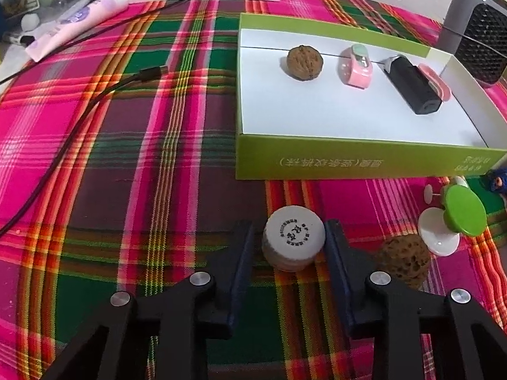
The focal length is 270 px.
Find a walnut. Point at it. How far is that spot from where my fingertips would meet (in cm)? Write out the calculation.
Where the fingertips would meet: pixel (288, 228), depth ≈ 13.1 cm
Walnut: pixel (304, 66), depth ≈ 19.8 cm
Ahead = object depth − fingertip depth = 19.8 − 13.1 = 6.7 cm
Right of the fingertips ≈ 1.2 cm
Down from the fingertips ≈ -10.5 cm
Total distance = √(ahead² + right² + down²) = √(6.7² + 1.2² + (-10.5)²) = 12.5 cm
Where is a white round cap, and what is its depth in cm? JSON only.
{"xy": [294, 237], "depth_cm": 11.1}
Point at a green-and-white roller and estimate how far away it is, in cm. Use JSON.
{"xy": [455, 220], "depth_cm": 11.7}
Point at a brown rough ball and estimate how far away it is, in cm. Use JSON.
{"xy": [404, 262], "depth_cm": 10.5}
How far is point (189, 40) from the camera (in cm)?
23.2
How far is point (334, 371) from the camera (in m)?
0.091
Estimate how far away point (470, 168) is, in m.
0.171
